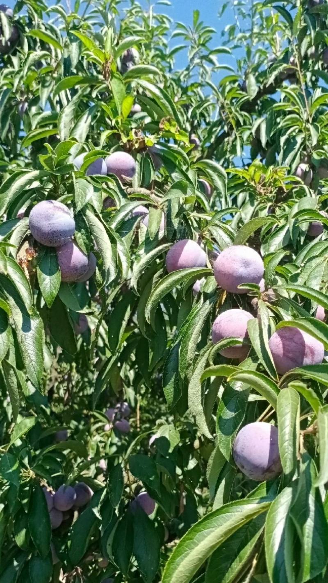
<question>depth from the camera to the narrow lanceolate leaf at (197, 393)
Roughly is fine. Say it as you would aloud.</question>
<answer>eight hundred eighty-nine millimetres</answer>
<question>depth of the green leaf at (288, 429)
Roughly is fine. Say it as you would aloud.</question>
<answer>seven hundred fourteen millimetres</answer>
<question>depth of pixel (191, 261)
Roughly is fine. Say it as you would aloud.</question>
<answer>one thousand millimetres</answer>
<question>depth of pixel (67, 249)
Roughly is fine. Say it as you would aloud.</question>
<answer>nine hundred sixty-two millimetres</answer>
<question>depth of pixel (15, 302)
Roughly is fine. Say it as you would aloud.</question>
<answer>eight hundred ninety-nine millimetres</answer>
